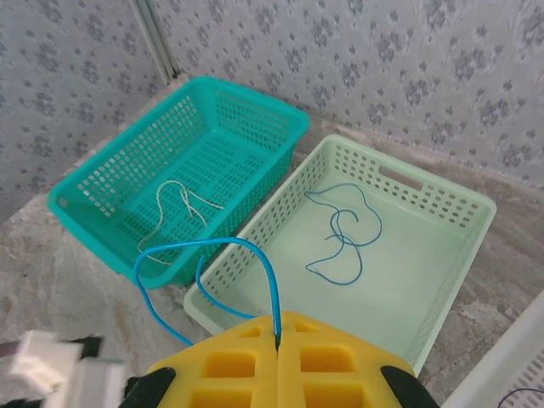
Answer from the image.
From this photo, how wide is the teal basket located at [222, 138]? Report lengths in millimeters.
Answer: 356 mm
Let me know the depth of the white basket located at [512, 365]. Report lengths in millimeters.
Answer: 376 mm
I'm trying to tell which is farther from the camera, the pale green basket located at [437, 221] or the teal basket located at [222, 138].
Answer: the teal basket
